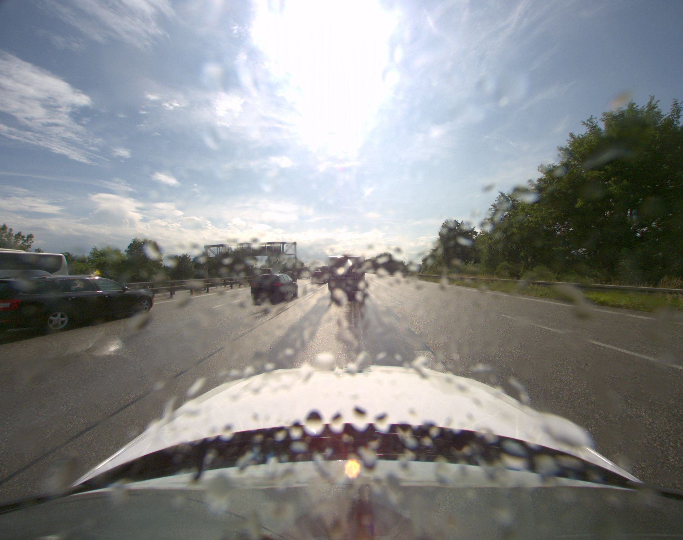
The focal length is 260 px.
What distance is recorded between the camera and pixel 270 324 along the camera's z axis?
7460 mm

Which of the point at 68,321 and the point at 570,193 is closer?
the point at 68,321

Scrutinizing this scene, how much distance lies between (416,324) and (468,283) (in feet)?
59.0

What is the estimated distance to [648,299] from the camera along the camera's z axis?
9.05 m

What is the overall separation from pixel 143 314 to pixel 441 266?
37393mm

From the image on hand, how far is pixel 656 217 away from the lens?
1235 centimetres

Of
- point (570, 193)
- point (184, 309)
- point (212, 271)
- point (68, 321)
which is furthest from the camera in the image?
point (212, 271)

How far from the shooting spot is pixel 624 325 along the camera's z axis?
21.4 ft

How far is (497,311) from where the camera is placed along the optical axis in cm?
880

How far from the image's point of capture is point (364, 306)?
1449 cm

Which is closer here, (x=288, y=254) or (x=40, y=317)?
(x=40, y=317)

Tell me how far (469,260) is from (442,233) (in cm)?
595

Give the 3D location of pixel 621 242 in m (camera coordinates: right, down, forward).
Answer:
(14.71, -1.36, 13.63)

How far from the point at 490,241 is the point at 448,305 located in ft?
59.6

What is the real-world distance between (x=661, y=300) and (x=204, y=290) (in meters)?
27.3

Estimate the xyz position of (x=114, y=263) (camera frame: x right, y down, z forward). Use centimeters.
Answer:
(-3808, -80, 4202)

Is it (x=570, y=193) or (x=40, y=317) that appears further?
(x=570, y=193)

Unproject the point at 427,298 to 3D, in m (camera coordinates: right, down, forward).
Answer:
(4.13, 1.52, 13.05)

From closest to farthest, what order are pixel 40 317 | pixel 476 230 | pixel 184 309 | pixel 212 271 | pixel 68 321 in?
pixel 40 317 < pixel 68 321 < pixel 184 309 < pixel 476 230 < pixel 212 271

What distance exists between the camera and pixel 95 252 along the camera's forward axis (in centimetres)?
4963

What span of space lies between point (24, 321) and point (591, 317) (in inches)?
589

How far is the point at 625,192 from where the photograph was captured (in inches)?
463

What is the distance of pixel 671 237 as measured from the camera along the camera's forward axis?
1121 centimetres
